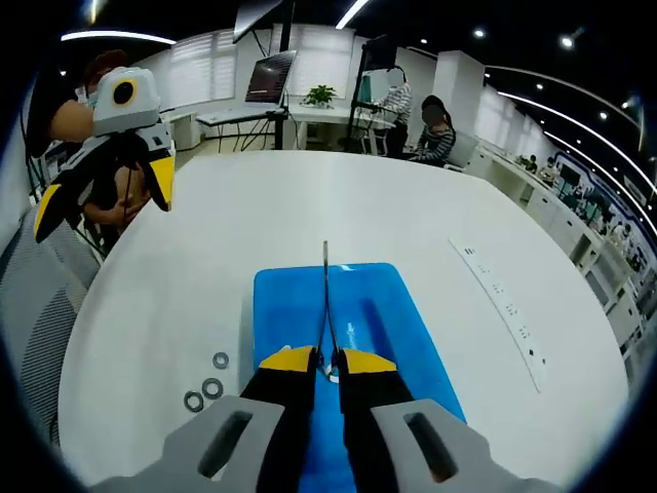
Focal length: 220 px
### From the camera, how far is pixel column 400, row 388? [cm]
Pixel column 400, row 388 has a depth from the camera of 7.5 cm.

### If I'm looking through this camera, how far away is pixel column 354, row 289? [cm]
From the viewpoint of this photo, pixel column 354, row 289 is 19.7 cm away.

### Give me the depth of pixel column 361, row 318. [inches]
The camera sees pixel column 361, row 318 at a depth of 7.9 in.

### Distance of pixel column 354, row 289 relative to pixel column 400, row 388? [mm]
The segment joining pixel column 400, row 388 and pixel column 354, row 289 has a length of 125 mm.

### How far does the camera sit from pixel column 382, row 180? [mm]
Looking through the camera, pixel column 382, row 180 is about 498 mm away.

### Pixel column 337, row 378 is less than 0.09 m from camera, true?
No.

